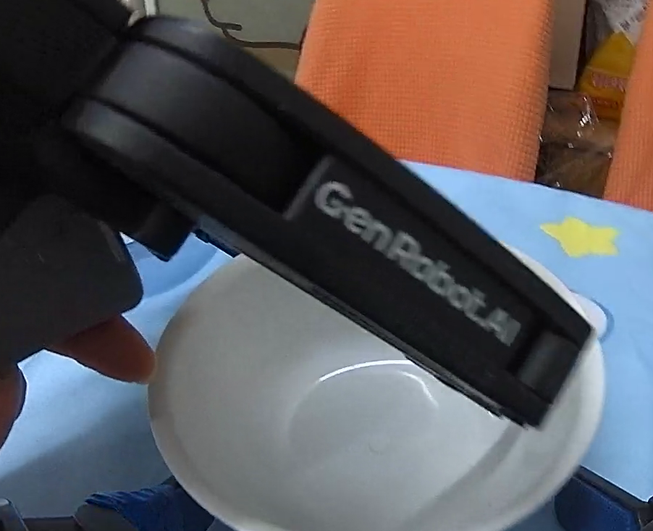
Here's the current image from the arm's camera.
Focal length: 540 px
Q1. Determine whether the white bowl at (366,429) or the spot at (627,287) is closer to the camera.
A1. The white bowl at (366,429).

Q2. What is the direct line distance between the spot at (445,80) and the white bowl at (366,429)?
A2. ~60.3 centimeters.

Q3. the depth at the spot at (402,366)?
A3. ~19.4 centimeters.

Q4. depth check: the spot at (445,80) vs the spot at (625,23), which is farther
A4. The spot at (625,23).

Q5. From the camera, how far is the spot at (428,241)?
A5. ~7.6 centimeters.

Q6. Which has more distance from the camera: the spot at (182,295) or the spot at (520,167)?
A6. The spot at (520,167).

